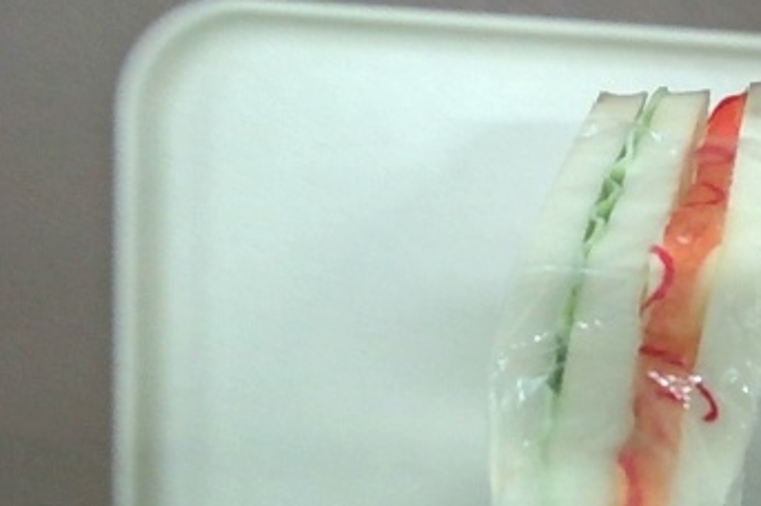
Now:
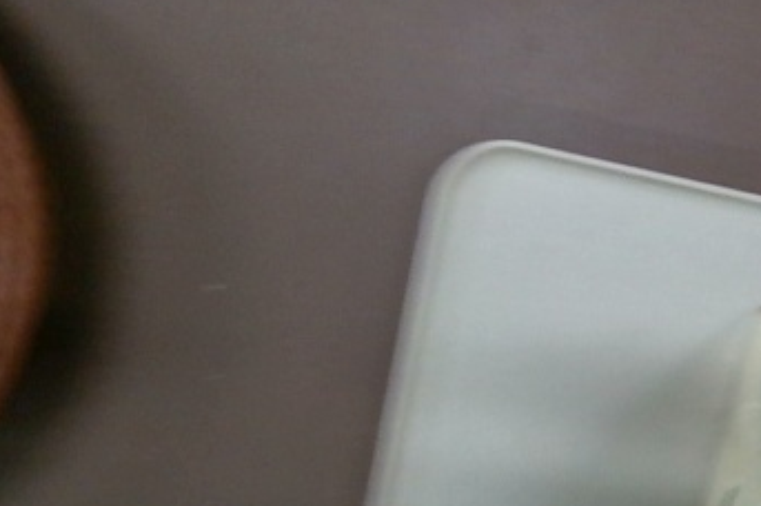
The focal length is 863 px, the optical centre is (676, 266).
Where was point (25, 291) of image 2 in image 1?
out of view
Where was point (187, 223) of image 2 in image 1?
out of view
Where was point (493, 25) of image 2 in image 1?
out of view
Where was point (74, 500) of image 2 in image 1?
out of view
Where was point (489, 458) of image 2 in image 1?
out of view
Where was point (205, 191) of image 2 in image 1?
out of view
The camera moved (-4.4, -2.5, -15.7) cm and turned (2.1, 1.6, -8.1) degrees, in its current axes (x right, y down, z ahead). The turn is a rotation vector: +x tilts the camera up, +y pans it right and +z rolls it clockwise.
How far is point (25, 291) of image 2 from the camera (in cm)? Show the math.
In image 1: out of view, so can't triangulate
Depth by eye ~ 34.6 cm
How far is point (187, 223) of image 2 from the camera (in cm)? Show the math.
In image 1: out of view, so can't triangulate
Depth by eye ~ 39.9 cm
